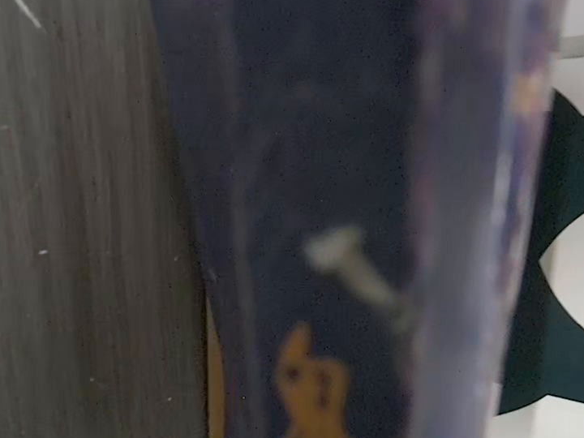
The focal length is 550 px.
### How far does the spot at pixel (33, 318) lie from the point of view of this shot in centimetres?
22.3 cm.

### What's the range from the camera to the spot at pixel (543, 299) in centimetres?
45.8 cm.

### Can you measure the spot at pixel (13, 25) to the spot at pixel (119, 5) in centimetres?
4.4 cm.

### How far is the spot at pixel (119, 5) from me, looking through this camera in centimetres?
24.6 cm.

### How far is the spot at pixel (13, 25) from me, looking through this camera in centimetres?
21.6 cm.

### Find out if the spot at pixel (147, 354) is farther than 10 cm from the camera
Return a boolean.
True

